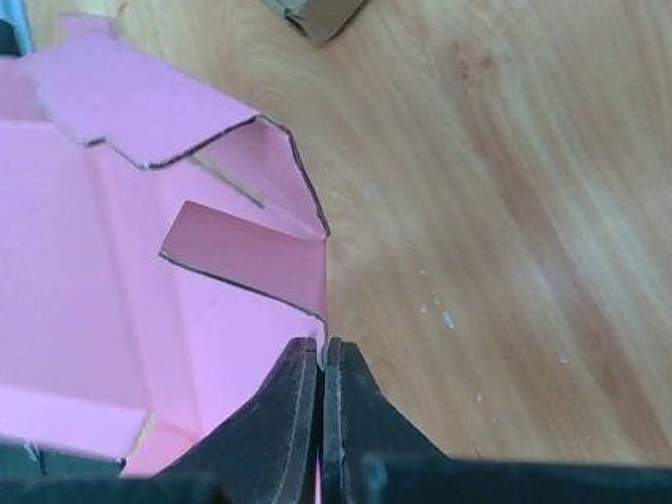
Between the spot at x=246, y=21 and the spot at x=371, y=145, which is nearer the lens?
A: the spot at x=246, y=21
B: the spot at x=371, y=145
B: the spot at x=371, y=145
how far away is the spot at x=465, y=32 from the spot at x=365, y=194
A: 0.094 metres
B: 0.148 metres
A: 0.094 metres
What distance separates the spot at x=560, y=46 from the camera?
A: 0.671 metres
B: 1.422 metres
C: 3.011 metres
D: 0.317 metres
D: 0.317 metres
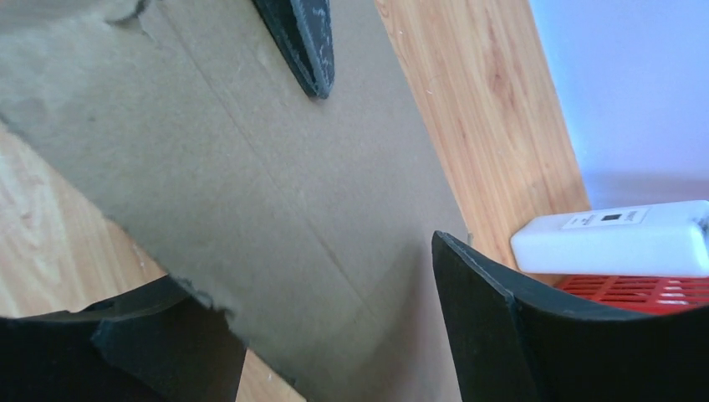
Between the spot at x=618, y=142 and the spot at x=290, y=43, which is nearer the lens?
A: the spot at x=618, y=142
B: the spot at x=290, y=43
B: the spot at x=290, y=43
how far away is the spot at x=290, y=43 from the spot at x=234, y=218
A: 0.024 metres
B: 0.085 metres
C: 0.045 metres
C: 0.045 metres
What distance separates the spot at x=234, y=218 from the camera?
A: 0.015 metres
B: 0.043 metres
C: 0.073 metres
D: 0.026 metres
C: 0.073 metres
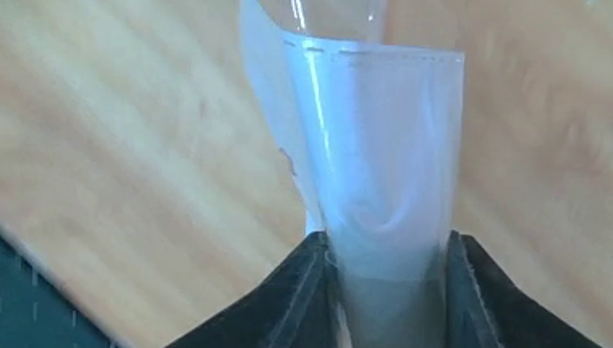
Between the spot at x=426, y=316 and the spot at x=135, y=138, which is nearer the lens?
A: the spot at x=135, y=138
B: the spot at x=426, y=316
B: the spot at x=426, y=316
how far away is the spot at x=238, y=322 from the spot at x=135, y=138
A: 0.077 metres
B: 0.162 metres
B: 0.162 metres
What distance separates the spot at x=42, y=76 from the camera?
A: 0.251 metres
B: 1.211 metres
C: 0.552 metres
A: 0.251 metres
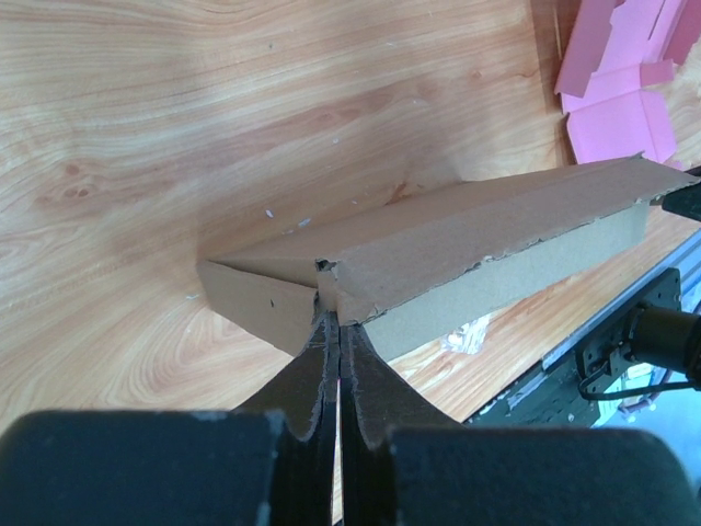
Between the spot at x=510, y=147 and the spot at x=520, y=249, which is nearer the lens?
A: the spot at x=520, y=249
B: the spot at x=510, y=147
A: the spot at x=520, y=249
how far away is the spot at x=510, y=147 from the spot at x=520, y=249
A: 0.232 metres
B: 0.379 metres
A: 0.232 metres
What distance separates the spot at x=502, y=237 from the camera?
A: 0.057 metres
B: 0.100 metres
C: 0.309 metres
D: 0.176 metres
D: 0.176 metres
